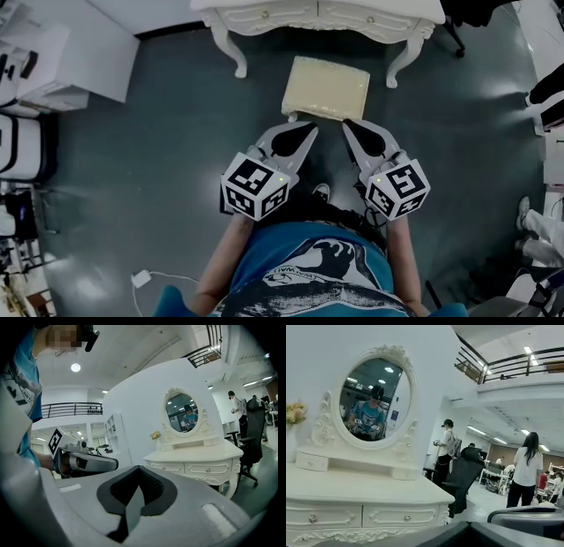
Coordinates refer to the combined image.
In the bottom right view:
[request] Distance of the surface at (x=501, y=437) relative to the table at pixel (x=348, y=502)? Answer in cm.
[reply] Roughly 465.9 centimeters.
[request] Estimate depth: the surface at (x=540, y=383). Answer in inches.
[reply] Roughly 72.6 inches.
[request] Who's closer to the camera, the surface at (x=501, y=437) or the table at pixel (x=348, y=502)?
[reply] The table at pixel (x=348, y=502).
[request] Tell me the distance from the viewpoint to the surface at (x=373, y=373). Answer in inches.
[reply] Roughly 36.0 inches.
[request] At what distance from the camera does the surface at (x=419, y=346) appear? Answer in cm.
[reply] Roughly 98.5 centimeters.
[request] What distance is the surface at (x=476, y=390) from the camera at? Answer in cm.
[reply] Roughly 328.2 centimeters.
